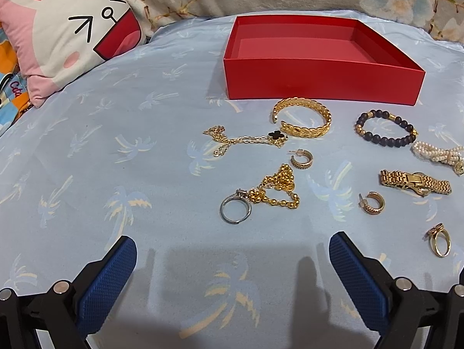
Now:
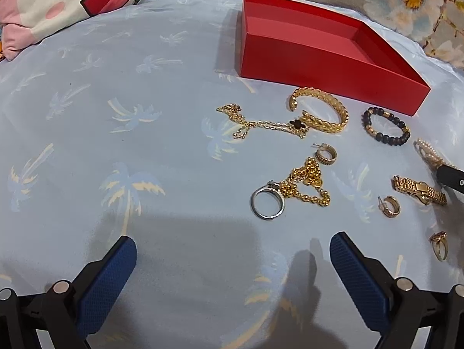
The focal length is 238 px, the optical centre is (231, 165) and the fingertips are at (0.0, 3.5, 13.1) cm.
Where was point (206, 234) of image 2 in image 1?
[179, 237]
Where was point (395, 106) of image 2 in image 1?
[393, 98]
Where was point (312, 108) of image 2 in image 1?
[296, 117]
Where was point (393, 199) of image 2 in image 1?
[376, 195]
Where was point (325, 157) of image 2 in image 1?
[300, 162]
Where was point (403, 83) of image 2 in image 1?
[396, 73]
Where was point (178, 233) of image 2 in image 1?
[158, 237]
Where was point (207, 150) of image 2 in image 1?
[189, 169]
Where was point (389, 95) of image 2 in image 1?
[384, 88]
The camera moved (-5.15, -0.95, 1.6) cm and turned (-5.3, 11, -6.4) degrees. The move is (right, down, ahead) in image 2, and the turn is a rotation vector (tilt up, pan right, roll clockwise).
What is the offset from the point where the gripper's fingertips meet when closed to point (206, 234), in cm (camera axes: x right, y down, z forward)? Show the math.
In image 1: (179, 237)
Lens distortion: small
Corrected for the turn = (179, 237) rotated by (5.3, -11, 6.4) degrees = (123, 208)
Shift in x = 123 - 206 = -83 px
Pixels from centre = 123 - 231 = -108 px
Depth = (focal length × move right - pixels from centre × move ahead) / shift = (238 × (-5.15) - (-108) × 1.6) / (-83) = (-1225.7 - (-172.8)) / (-83) = -1052.9 / (-83) = 12.7 cm
Right of the camera = (x - centre x) × depth / focal length = (206 - 231) × 12.7 / 238 = -1.3 cm
Down from the camera = (y - centre y) × depth / focal length = (234 - 165) × 12.7 / 238 = 3.7 cm
Offset = (right, down, depth) - fingertips = (-1.3, 3.7, 12.7) - (0.0, 3.5, 13.1) = (-1.3, 0.2, -0.4) cm
Would the fingertips close on that exact spot? yes
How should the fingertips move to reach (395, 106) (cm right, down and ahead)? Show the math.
In image 1: (393, 98)
Lens distortion: too large to triangulate
Depth ≈ 23.9 cm
Right of the camera ≈ 20.7 cm
Down from the camera ≈ -7.5 cm
Offset = (right, down, depth) - fingertips = (20.7, -7.5, 23.9) - (0.0, 3.5, 13.1) = (20.7, -11.0, 10.8) cm
Would the fingertips close on that exact spot? no
